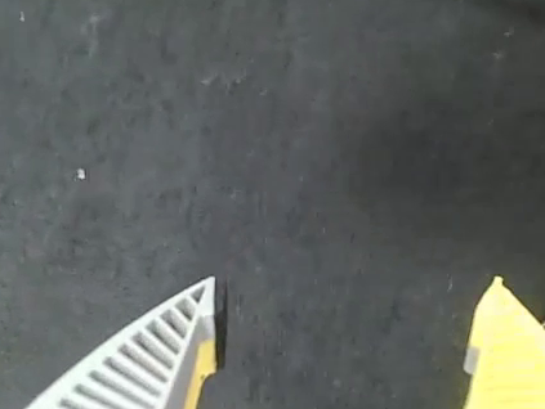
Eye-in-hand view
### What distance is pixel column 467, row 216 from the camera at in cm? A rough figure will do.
19

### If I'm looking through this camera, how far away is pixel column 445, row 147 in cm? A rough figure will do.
18

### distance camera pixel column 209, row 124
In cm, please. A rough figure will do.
18

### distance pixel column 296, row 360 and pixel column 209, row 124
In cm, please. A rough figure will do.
8

